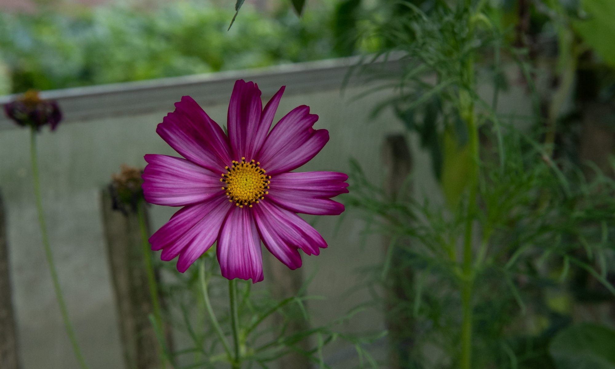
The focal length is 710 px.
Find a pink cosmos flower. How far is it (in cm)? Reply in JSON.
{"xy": [240, 185], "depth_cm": 23.3}
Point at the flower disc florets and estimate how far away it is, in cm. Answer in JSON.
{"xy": [245, 182], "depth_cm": 23.2}
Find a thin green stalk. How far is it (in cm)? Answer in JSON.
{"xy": [211, 310], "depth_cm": 30.3}
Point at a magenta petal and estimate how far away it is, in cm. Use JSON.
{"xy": [190, 231], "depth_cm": 23.1}
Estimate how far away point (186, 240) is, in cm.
22.9
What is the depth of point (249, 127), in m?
0.234
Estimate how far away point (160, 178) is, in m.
0.227
